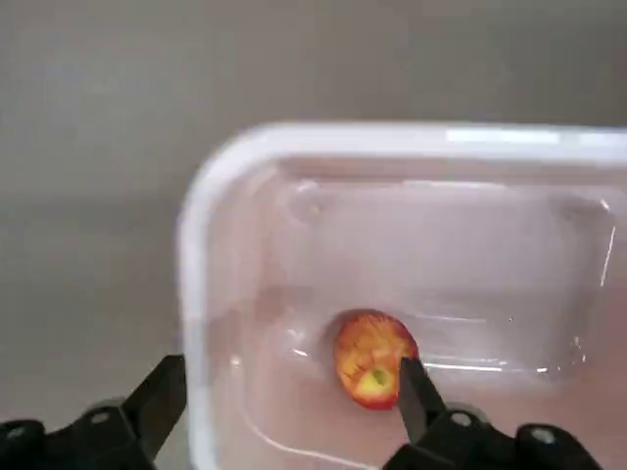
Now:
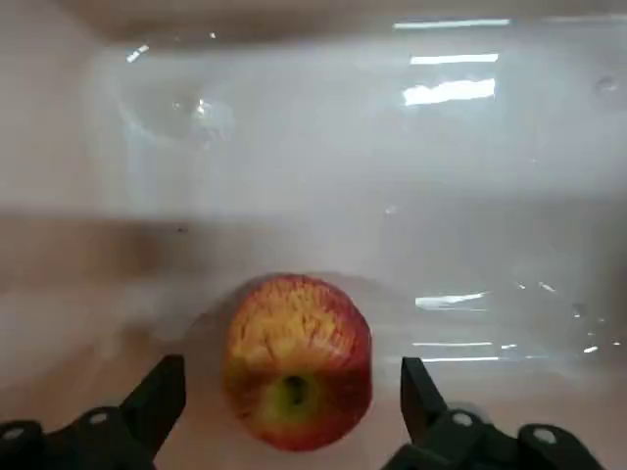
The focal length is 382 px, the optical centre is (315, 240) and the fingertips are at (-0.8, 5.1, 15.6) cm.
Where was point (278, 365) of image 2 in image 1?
[374, 364]
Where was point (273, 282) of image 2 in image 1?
[366, 317]
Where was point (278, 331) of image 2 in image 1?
[375, 346]
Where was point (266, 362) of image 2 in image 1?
[369, 362]
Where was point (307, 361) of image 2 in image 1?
[387, 362]
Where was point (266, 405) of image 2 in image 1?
[364, 385]
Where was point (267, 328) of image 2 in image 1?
[370, 344]
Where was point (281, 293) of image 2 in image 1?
[373, 324]
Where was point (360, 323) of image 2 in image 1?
[411, 341]
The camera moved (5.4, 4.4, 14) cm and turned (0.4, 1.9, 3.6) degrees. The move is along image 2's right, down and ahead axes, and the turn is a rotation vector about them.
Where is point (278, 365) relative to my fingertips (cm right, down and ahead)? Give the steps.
Match in image 1: (374, 364)
Lens distortion: small
Corrected for the turn = (374, 364) rotated by (-0.4, -1.9, -3.6) degrees = (369, 363)
Parallax in x = 369 − 278 = 91 px
Pixels from centre = 369 − 315 = 54 px
Depth = (focal length × move right − pixels from centre × move ahead) / parallax = (382 × 5.4 − 54 × 14) / 91 = (2062.8 − 756) / 91 = 1306.8 / 91 = 14.4 cm
Right of the camera = (x − centre x) × depth / focal length = (278 − 315) × 14.4 / 382 = -1.4 cm
Down from the camera = (y − centre y) × depth / focal length = (365 − 240) × 14.4 / 382 = 4.7 cm
From the fingertips = (right, down, depth) − fingertips = (-1.4, 4.7, 14.4) − (-0.8, 5.1, 15.6) = (-0.6, -0.4, -1.2) cm
Between the fingers? yes
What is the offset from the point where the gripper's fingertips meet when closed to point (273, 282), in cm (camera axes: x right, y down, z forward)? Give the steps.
Match in image 1: (366, 317)
Lens distortion: small
Corrected for the turn = (366, 317) rotated by (-0.4, -1.9, -3.6) degrees = (358, 317)
Parallax in x = 358 − 273 = 85 px
Pixels from centre = 358 − 315 = 43 px
Depth = (focal length × move right − pixels from centre × move ahead) / parallax = (382 × 5.4 − 43 × 14) / 85 = (2062.8 − 602) / 85 = 1460.8 / 85 = 17.2 cm
Right of the camera = (x − centre x) × depth / focal length = (273 − 315) × 17.2 / 382 = -1.9 cm
Down from the camera = (y − centre y) × depth / focal length = (282 − 240) × 17.2 / 382 = 1.9 cm
From the fingertips = (right, down, depth) − fingertips = (-1.9, 1.9, 17.2) − (-0.8, 5.1, 15.6) = (-1.1, -3.2, 1.6) cm
Between the fingers? no
